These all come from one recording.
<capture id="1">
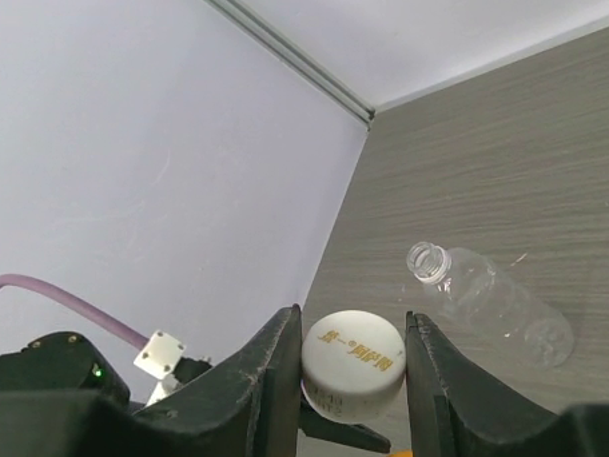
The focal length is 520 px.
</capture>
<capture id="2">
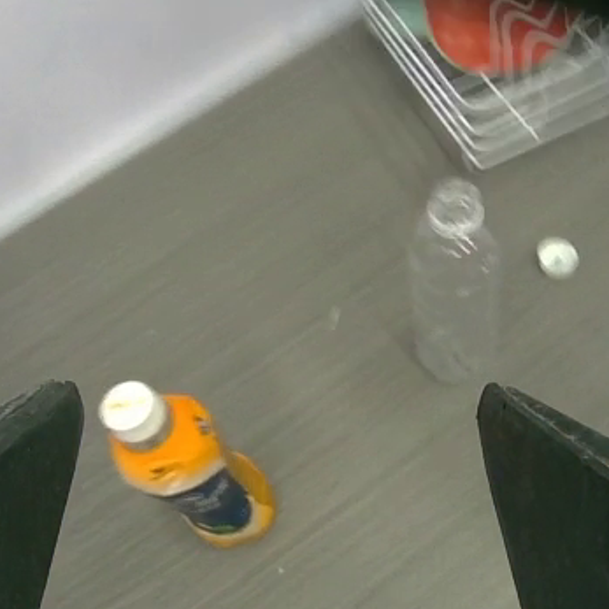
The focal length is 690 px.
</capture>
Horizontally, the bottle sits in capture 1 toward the right.
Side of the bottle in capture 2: left.
